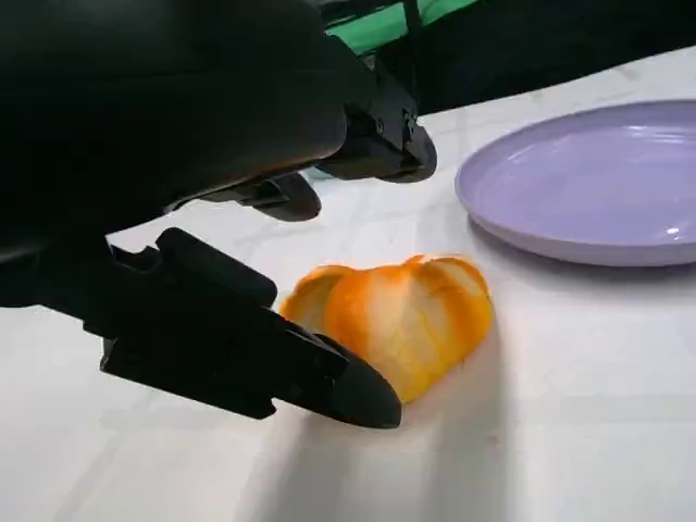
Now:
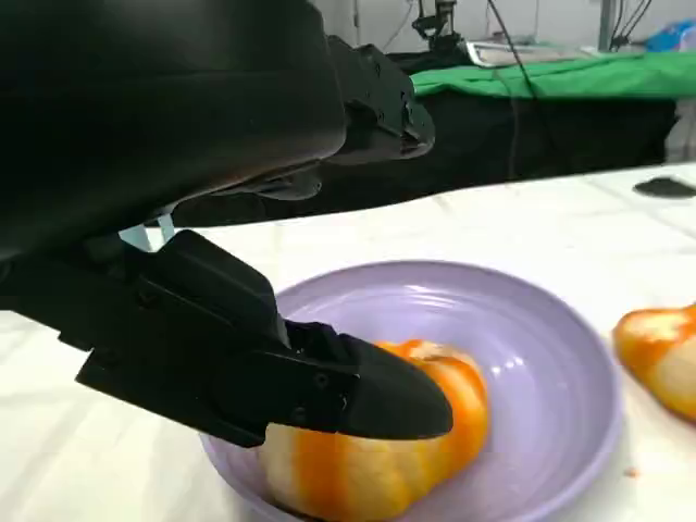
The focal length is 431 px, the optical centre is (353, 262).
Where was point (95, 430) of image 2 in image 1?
[369, 243]
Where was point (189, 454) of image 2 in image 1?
[450, 249]
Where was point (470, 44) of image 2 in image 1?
out of view
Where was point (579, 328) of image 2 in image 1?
out of view
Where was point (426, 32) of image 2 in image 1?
out of view
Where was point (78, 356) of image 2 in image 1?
[332, 208]
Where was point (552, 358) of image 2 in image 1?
out of view
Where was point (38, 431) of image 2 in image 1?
[328, 246]
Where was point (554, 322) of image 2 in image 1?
out of view
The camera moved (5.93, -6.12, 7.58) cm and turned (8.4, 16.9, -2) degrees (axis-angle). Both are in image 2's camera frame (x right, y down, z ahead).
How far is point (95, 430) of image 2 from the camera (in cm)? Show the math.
Match in image 1: (369, 243)
Lens distortion: small
With the camera's turn undone = (369, 243) rotated by (-8.4, -16.9, 2) degrees = (238, 306)
Parallax in x = 238 − 95 = 143 px
Pixels from centre = 238 − 353 = -115 px
Depth = (focal length × move right − pixels from centre × move ahead) ÷ parallax = (431 × 5.93 − (-115) × 7.58) ÷ 143 = (2555.83 − (-871.7)) ÷ 143 = 3427.53 ÷ 143 = 24.0 cm
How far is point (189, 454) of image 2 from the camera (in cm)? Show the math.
Match in image 1: (450, 249)
Lens distortion: small
With the camera's turn undone = (450, 249) rotated by (-8.4, -16.9, 2) degrees = (321, 314)
Parallax in y = 314 − 454 = -140 px
Pixels from centre = 314 − 262 = 52 px
Depth = (focal length × move down − pixels from centre × move ahead) ÷ parallax = (431 × (-6.12) − 52 × 7.58) ÷ (-140) = (-2637.72 − 394.16) ÷ (-140) = -3031.88 ÷ (-140) = 21.7 cm
